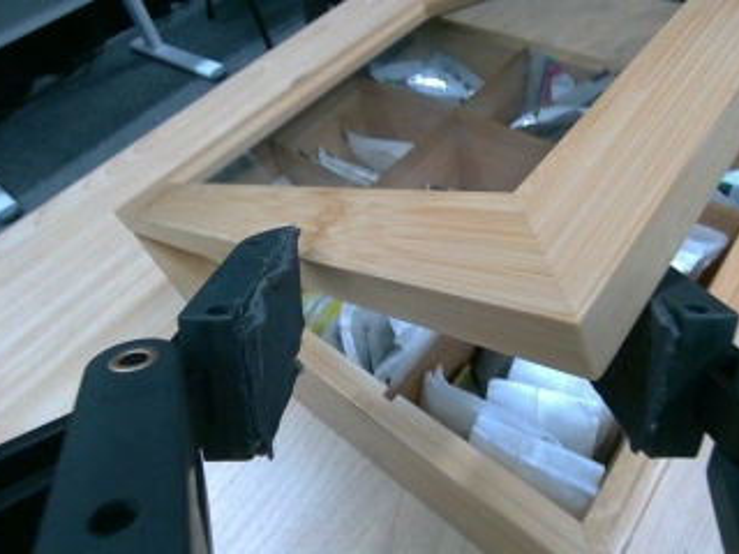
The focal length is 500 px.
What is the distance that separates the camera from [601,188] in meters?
0.089

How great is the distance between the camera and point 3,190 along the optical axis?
1555mm

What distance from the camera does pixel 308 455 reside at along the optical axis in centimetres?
23.6

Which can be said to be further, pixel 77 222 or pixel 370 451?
pixel 77 222

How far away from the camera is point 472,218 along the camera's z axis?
0.100 metres

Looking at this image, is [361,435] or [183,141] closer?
[361,435]

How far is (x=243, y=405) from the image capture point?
0.078 metres

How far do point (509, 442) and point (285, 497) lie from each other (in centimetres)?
11.9

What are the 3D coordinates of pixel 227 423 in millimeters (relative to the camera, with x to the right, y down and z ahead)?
(-22, 23, 79)

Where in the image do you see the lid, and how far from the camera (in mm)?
(433,248), 99 mm

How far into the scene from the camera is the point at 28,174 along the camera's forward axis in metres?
1.605

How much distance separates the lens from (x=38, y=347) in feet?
0.991

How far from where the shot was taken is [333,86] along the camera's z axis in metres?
0.287

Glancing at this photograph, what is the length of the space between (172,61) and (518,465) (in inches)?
80.29

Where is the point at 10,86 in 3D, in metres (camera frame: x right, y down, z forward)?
(-1.261, -0.672, 1.840)

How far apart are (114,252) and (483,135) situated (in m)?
0.251

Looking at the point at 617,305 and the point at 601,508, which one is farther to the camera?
the point at 601,508

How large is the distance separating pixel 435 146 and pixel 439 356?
11.6 centimetres
